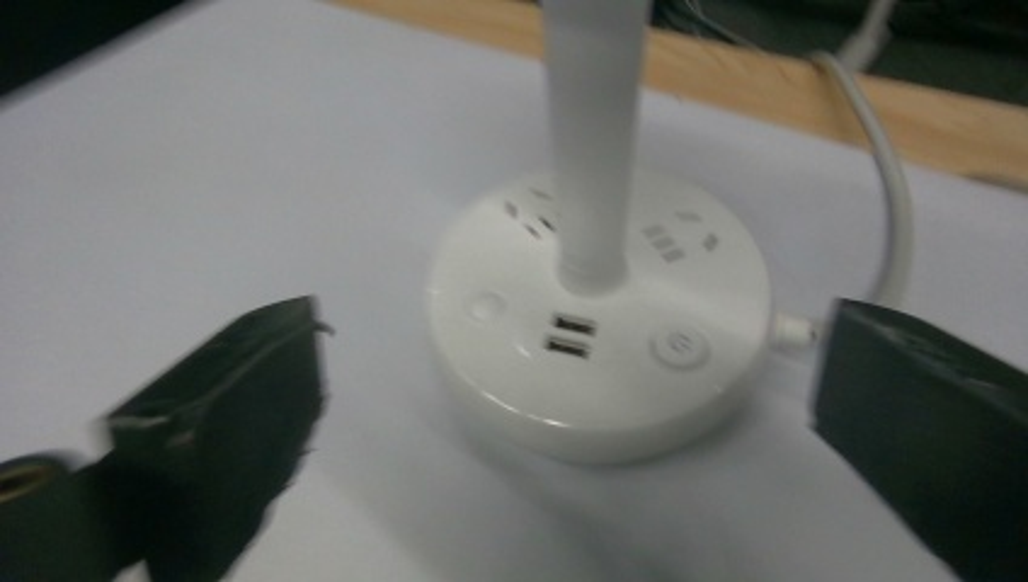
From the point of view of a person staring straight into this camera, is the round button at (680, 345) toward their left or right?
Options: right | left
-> left
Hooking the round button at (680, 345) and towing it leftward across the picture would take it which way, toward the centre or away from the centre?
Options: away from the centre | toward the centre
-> toward the centre
